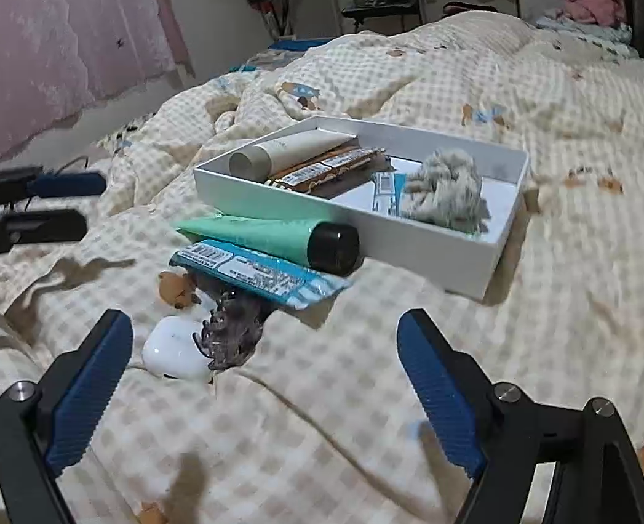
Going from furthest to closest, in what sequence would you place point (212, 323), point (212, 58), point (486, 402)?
point (212, 58)
point (212, 323)
point (486, 402)

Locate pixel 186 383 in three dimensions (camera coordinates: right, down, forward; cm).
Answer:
(-6.6, 6.3, 17.5)

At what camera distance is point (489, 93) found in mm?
439

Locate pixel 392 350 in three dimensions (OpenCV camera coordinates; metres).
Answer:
(0.035, 0.044, 0.181)

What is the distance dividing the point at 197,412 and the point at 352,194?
24.1 centimetres

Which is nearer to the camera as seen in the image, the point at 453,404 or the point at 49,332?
the point at 453,404

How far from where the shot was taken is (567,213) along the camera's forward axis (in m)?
0.269

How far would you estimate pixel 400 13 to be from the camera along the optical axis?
6.670ft

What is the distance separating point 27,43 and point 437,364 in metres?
1.746

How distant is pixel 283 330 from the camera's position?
0.631 ft

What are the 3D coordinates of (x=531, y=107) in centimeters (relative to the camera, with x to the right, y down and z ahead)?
(26.5, -17.6, 38.5)

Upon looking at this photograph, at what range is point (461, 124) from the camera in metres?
0.444

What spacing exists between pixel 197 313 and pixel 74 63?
5.307ft

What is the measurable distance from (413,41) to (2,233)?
2.637 ft

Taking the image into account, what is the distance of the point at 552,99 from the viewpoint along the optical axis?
0.367 metres

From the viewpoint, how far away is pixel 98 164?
1.598 ft

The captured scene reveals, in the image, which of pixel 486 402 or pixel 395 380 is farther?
pixel 395 380

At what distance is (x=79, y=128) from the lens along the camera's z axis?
53.39 inches

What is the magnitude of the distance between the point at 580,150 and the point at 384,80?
11.98 inches

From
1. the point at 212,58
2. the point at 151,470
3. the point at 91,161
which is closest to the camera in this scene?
the point at 151,470

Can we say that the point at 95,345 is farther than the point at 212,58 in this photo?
No

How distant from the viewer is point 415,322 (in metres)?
0.110

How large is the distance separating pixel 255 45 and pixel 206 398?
237.1 cm
